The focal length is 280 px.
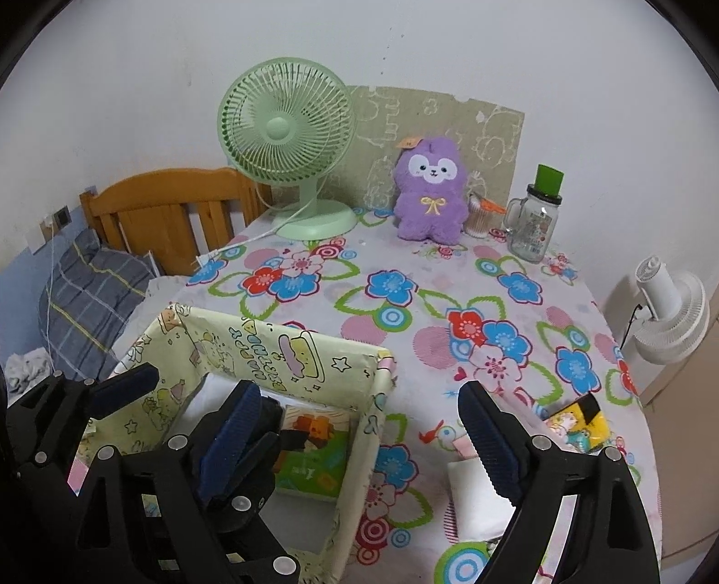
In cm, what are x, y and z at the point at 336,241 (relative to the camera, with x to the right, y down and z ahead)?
(-4.2, -9.2, 50.3)

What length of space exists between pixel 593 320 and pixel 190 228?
40.37 inches

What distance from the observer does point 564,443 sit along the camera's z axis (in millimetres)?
167

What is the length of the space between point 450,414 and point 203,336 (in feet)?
0.79

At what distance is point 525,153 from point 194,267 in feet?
3.24

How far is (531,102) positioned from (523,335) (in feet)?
1.59

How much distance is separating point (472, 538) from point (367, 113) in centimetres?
67.3

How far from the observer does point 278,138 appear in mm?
353

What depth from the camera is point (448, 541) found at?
0.477ft

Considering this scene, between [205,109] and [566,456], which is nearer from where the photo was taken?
[566,456]

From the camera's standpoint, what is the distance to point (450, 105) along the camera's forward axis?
462mm

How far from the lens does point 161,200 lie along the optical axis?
0.67m

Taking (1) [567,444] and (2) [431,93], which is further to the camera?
(2) [431,93]

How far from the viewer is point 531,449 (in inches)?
2.43

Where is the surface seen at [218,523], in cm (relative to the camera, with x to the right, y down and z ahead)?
(-4.1, 6.5, 5.2)

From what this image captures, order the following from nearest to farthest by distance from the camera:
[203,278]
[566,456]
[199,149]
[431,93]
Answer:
[566,456] → [203,278] → [431,93] → [199,149]

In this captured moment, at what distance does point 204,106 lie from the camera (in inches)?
20.41

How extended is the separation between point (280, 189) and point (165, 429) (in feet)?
1.96

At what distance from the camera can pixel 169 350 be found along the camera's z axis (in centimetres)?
20.4

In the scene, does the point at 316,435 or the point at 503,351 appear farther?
the point at 503,351

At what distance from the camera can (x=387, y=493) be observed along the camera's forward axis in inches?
7.18

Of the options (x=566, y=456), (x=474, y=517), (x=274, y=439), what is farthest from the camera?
(x=474, y=517)

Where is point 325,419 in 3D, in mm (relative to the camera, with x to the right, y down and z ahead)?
(-27, 99, 202)
